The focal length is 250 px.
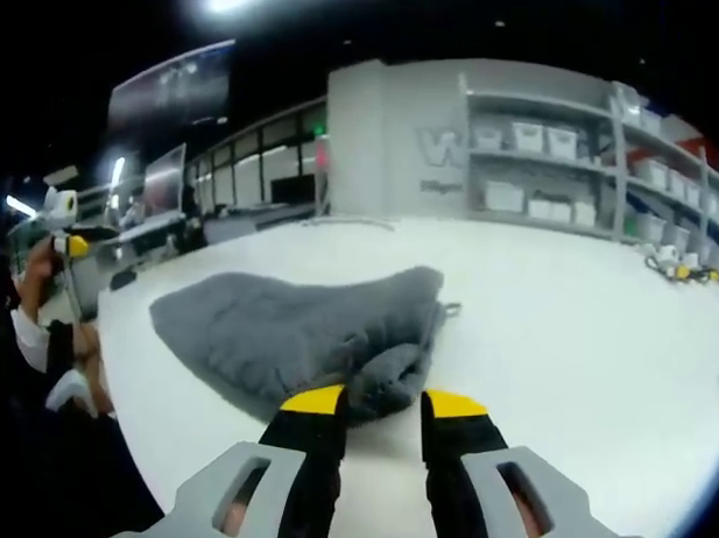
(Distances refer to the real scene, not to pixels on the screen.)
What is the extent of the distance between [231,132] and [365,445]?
5.47 m

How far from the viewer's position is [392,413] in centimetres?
14.4

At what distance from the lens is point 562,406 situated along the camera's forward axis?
11.3 cm

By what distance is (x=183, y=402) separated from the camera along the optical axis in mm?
144

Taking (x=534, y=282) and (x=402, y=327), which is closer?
(x=402, y=327)

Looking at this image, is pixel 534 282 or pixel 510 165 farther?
pixel 510 165

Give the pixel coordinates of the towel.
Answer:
(297,337)

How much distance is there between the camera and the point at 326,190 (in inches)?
114.41

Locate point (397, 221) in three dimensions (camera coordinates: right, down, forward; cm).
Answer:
(15.8, -19.6, 100.6)

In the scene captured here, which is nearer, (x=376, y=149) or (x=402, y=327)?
(x=402, y=327)

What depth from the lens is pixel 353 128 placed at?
2.60m

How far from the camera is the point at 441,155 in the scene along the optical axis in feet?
8.04

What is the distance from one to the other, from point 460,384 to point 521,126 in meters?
2.21

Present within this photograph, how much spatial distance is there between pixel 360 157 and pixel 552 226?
2238 mm

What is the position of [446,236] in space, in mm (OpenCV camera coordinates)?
(253, -94, 685)

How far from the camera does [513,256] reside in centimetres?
47.5

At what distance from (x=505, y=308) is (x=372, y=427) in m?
0.22

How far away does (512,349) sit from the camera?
0.628ft
